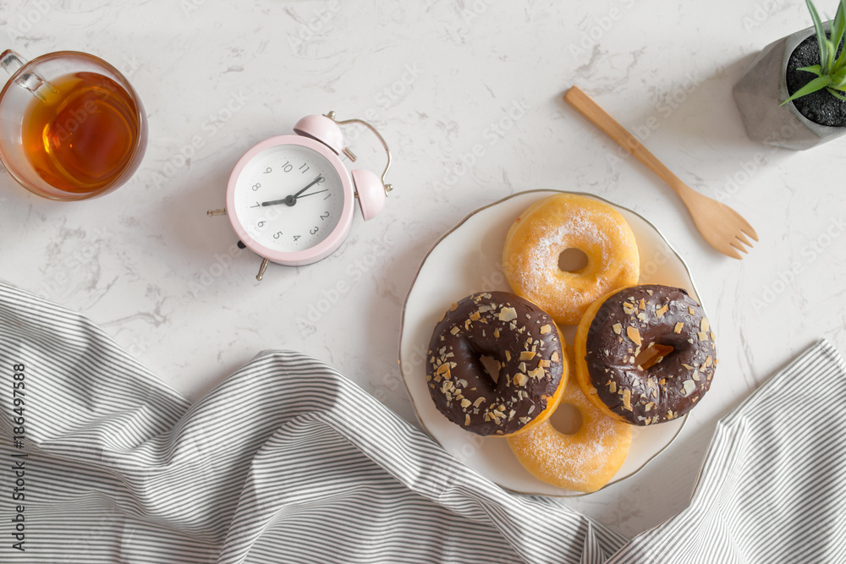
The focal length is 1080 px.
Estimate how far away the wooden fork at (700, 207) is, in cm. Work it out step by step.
Edges: (576, 86), (745, 252)
Real size ≈ 15.9 cm
Size in pixels = √((745 − 576)² + (252 − 86)²) = 237 px
Distance from the camera = focal length × real size ÷ size in pixels = 1080 × 15.9 ÷ 237 = 72.5 cm
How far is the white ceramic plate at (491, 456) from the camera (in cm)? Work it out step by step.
Edges: (554, 189), (554, 497)
Real size ≈ 20.2 cm
Size in pixels = 497 − 189 = 308 px
Distance from the camera = focal length × real size ÷ size in pixels = 1080 × 20.2 ÷ 308 = 70.8 cm
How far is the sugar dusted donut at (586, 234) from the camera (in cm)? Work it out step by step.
Edges: (502, 259), (639, 259)
Real size ≈ 8.7 cm
Size in pixels = 639 − 502 = 137 px
Distance from the camera = focal length × real size ÷ size in pixels = 1080 × 8.7 ÷ 137 = 68.6 cm
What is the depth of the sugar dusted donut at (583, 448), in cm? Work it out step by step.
Edges: (533, 427), (603, 485)
Real size ≈ 5.9 cm
Size in pixels = √((603 − 533)² + (485 − 427)²) = 91 px
Distance from the camera = focal length × real size ÷ size in pixels = 1080 × 5.9 ÷ 91 = 70.0 cm
